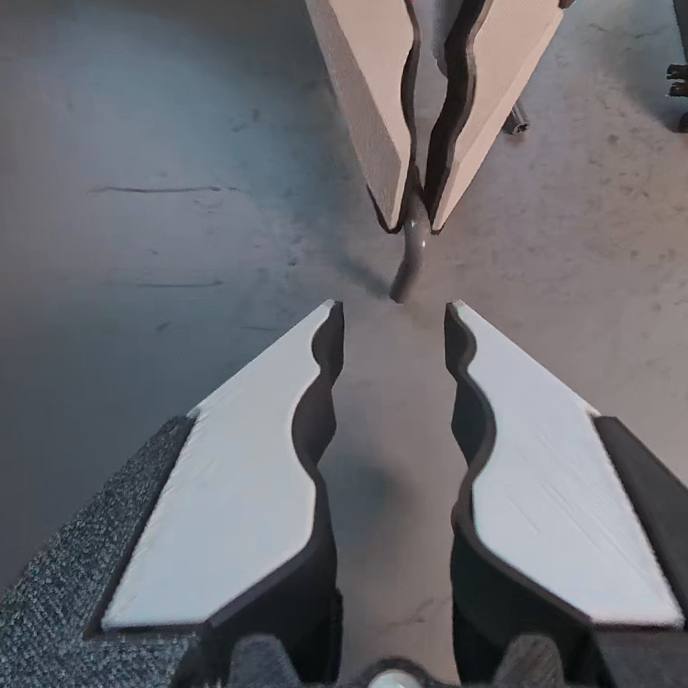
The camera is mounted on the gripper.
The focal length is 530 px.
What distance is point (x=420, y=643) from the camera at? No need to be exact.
around 15 cm
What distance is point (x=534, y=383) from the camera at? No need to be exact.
around 10 cm
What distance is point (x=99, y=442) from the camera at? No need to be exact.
around 17 cm
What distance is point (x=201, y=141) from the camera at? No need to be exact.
around 21 cm
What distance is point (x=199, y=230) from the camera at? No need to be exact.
around 20 cm
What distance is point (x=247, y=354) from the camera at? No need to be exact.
around 18 cm
